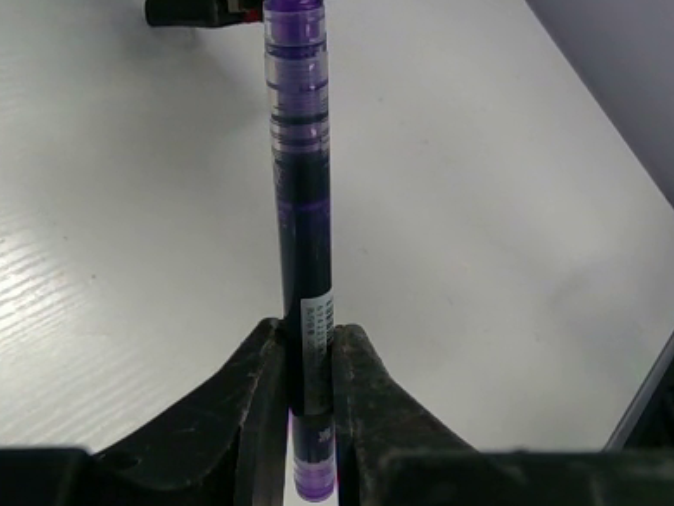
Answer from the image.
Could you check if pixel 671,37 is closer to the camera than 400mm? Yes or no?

no

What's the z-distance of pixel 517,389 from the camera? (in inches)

16.5in

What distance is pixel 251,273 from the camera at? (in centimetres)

34.4cm

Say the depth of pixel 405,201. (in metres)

0.441m

